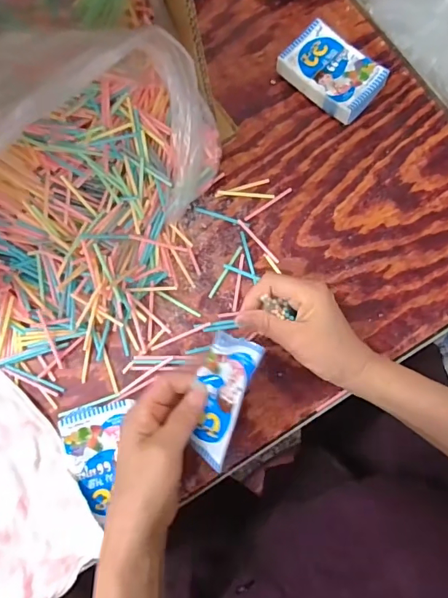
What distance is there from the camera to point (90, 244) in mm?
444

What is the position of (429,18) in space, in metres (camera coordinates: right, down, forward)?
(0.236, -0.322, 0.476)

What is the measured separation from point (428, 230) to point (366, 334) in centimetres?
13.1

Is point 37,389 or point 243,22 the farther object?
point 243,22

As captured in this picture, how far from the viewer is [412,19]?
48.0 centimetres

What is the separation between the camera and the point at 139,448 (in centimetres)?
35.5

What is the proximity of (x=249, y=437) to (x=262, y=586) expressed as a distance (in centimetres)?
13.9

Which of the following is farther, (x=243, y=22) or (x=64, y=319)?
(x=243, y=22)

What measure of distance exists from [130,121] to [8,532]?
396 mm

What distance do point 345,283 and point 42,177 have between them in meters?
0.323

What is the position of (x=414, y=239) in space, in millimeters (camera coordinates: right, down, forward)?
(202, -63, 456)

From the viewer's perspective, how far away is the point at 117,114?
0.446 meters

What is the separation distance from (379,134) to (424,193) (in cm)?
8.3

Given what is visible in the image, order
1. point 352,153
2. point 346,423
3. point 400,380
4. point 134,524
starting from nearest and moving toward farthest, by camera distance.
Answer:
point 134,524 → point 400,380 → point 352,153 → point 346,423

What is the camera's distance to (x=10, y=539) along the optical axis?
425mm

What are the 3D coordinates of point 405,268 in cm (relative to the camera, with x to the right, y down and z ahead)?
(18.8, -3.2, 45.0)

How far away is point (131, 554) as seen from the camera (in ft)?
1.103

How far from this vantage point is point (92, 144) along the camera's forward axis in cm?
43.3

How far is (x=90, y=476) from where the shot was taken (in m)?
0.435

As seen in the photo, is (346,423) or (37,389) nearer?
(37,389)

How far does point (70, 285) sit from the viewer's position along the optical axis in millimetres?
456

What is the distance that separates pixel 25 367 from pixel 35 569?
0.177m

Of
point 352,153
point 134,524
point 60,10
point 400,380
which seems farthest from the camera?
point 352,153
